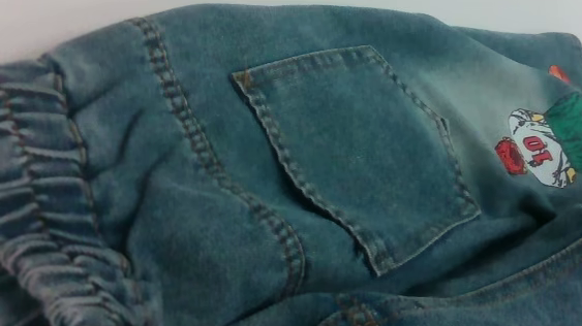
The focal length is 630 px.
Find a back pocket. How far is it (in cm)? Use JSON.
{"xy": [351, 152], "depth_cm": 31.3}
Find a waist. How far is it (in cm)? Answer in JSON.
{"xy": [42, 193], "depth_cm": 20.6}
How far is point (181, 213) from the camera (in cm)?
22.2
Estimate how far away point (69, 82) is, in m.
0.22
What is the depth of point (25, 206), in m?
0.20
